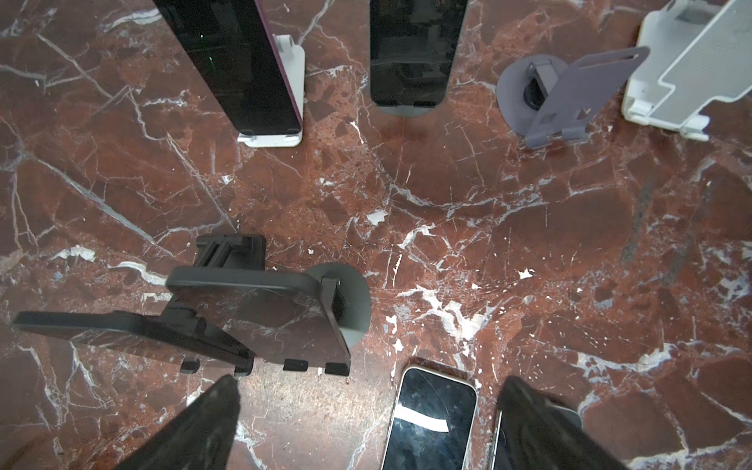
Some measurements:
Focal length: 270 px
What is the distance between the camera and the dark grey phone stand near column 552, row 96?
22.1 cm.

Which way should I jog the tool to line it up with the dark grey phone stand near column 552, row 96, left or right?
Right.

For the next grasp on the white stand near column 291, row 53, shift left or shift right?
Left.

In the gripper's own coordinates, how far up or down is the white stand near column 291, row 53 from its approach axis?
Up: 12.5 cm.

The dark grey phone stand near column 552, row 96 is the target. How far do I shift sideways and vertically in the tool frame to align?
Right: 15.8 cm, then up: 8.6 cm.

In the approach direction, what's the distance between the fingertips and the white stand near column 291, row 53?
28.5 cm.

